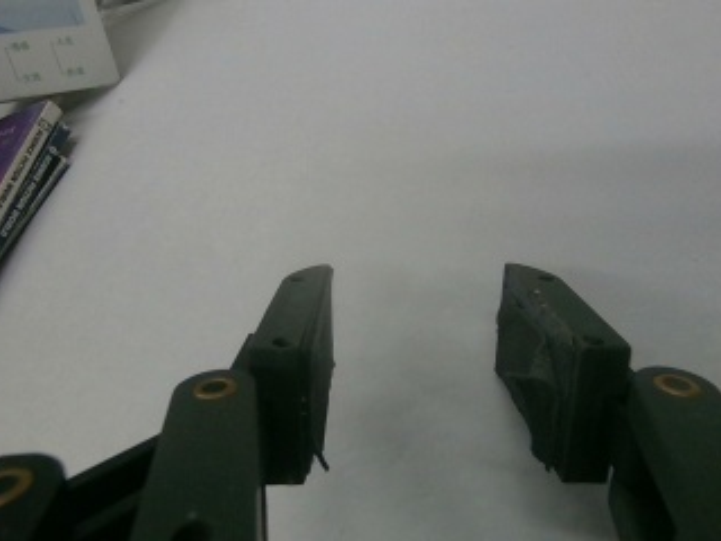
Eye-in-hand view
(1) How much is the distance from pixel x=244, y=41 to pixel x=532, y=388 (centimetres)? Just the number.
Solution: 21.7
(2) please estimate depth for pixel x=454, y=323
Answer in centimetres. Just the number.
Solution: 11.9
(3) What depth does the camera see pixel x=650, y=231 at (centimetres)? Just the number.
Solution: 11.0
(4) Quick check: how far is pixel x=61, y=185 from pixel x=650, y=231 (centimetres)? Just the number.
Solution: 24.5
(5) How far back from the lens is pixel x=532, y=388 (centimetres)? Just the number.
Solution: 8.0
(6) Assess if pixel x=244, y=41 is at a larger distance from the camera than pixel x=604, y=217. True or false?
Solution: True
(7) Hey, which is nearer the camera, pixel x=61, y=185 or pixel x=39, y=431?
Solution: pixel x=39, y=431
